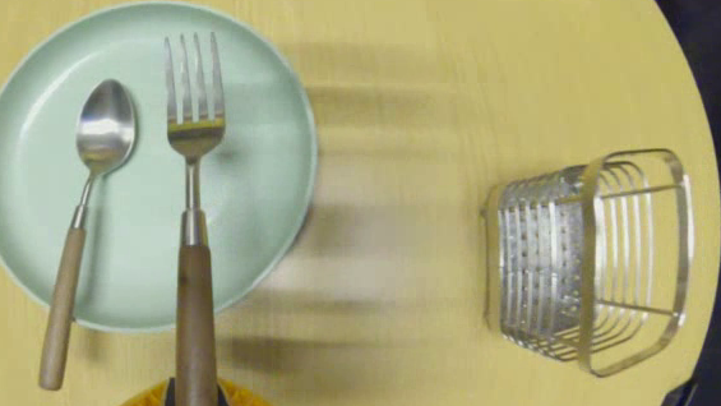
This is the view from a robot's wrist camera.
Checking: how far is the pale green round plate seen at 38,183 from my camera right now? 19.3 cm
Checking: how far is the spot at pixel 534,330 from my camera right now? 19.6 cm
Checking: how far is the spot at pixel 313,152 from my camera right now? 20.4 cm
